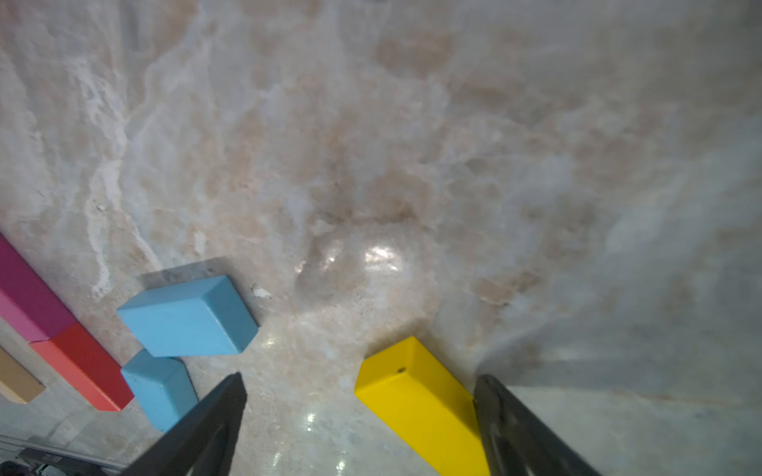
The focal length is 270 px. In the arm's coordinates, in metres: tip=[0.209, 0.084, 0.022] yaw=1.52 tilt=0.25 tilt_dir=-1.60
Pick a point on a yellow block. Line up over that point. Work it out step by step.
Yellow block: at (406, 387)
Going straight down, the gripper lands at: (367, 385)
Offset right in the image ≈ 0.014 m
Offset up in the image ≈ 0.006 m
Image right, in the arm's axes = (cos(yaw), sin(yaw)) = (cos(1.52), sin(1.52)) = (0.051, 0.999)
Image up, in the arm's axes = (-sin(yaw), cos(yaw)) = (-0.999, 0.051)
Move = offset right · image right + offset up · image up = 0.014 · (0.051, 0.999) + 0.006 · (-0.999, 0.051) = (-0.005, 0.014) m
New position = tip + move = (0.209, 0.084) + (-0.005, 0.014) = (0.204, 0.098) m
Distance to move = √((-0.005)² + 0.014²) = 0.015 m
Lined up before moving (within 0.02 m)? 0.015 < 0.02, so yes
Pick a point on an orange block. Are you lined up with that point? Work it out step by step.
Orange block: at (72, 352)
Going straight down, the gripper lands at: (367, 385)
Offset right in the image ≈ -0.181 m
Offset up in the image ≈ -0.041 m, ignoring height (the point only appears above the landing spot because of the viewpoint)
Image right, in the arm's axes = (cos(yaw), sin(yaw)) = (cos(1.52), sin(1.52)) = (0.051, 0.999)
Image up, in the arm's axes = (-sin(yaw), cos(yaw)) = (-0.999, 0.051)
Move = offset right · image right + offset up · image up = -0.181 · (0.051, 0.999) + (-0.041) · (-0.999, 0.051) = (0.032, -0.183) m
New position = tip + move = (0.209, 0.084) + (0.032, -0.183) = (0.241, -0.099) m
Distance to move = √(0.032² + (-0.183)²) = 0.186 m
Lined up (within 0.02 m)? 0.186 ≥ 0.02, so no
